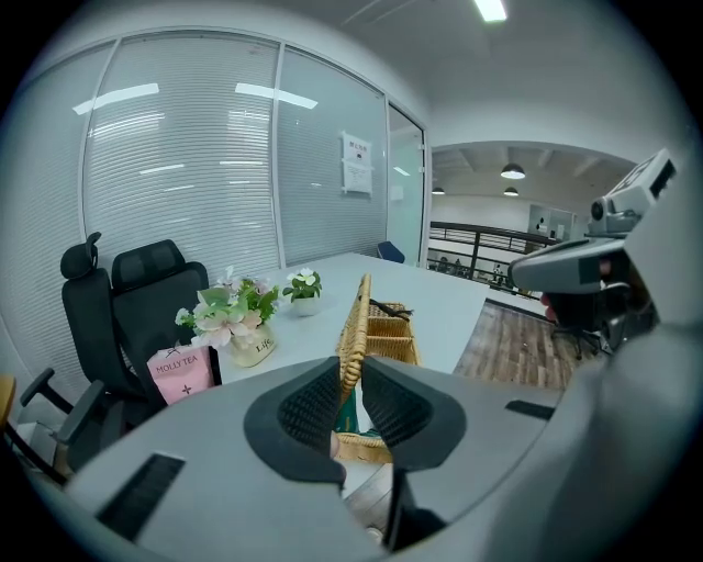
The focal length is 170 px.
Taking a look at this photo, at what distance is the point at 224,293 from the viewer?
275 mm

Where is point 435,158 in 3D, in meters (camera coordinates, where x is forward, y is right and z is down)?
(3.147, 1.993, -2.815)

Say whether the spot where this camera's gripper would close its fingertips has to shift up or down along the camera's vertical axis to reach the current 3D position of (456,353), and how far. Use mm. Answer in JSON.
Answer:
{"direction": "down", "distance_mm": 122}

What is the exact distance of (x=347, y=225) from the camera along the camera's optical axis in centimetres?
131.5

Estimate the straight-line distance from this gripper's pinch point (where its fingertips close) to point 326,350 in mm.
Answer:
291

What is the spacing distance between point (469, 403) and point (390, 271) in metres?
0.879

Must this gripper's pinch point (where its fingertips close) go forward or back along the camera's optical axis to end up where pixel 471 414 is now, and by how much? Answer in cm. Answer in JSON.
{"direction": "back", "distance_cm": 7.3}

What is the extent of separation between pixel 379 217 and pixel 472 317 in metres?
1.321

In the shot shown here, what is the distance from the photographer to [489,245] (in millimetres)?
1946

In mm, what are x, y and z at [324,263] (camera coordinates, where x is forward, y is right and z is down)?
(1075, -172, -92)

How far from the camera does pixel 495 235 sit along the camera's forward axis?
1843mm

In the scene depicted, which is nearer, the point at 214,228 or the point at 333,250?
the point at 214,228

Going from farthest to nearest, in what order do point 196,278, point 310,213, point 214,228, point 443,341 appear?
point 310,213
point 214,228
point 196,278
point 443,341

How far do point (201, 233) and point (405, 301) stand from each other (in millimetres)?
1009

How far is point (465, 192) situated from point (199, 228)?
173.42 inches

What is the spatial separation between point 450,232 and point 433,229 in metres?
0.302

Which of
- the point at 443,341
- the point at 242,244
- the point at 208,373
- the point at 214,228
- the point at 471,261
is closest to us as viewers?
the point at 443,341

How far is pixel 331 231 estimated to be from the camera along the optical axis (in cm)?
122.2

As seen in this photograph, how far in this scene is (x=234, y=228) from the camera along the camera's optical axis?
0.773m

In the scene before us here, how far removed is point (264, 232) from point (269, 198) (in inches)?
8.07

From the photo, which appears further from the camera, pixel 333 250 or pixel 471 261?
pixel 471 261

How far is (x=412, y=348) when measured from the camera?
0.261m

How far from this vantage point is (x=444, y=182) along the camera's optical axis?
3.276 metres

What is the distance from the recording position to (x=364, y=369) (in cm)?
10.1

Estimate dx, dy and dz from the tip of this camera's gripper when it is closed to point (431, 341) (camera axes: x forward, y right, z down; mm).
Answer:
(261, 191, 105)

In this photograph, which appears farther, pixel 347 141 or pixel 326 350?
pixel 347 141

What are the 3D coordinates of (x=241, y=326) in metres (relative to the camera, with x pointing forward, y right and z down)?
(0.249, -0.189, 0.084)
